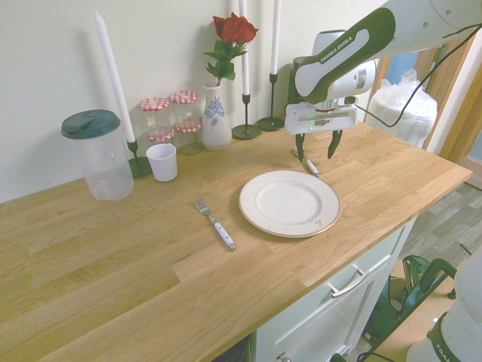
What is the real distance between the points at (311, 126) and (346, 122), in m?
0.10
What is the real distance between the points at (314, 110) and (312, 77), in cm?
19.0
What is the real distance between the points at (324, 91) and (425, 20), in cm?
21.1
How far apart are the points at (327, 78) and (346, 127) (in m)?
0.28
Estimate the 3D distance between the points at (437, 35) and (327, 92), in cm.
21.2
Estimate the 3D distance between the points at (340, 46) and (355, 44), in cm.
3.1
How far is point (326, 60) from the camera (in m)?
0.56
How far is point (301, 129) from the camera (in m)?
0.81
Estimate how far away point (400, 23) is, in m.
0.45
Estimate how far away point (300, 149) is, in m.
0.86
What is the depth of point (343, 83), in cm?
61.8
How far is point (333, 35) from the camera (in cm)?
66.4
